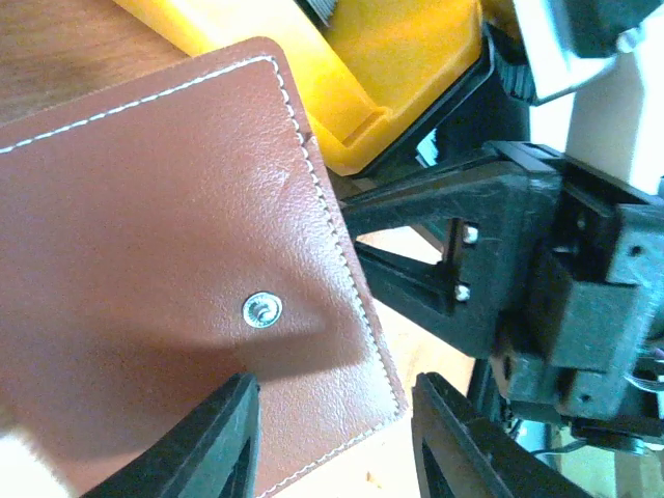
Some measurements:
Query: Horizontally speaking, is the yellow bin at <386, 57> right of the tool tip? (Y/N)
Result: Y.
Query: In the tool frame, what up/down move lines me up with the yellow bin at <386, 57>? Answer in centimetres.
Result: up: 7.4
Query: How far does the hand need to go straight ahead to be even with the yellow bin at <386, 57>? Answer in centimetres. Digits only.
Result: 10.3
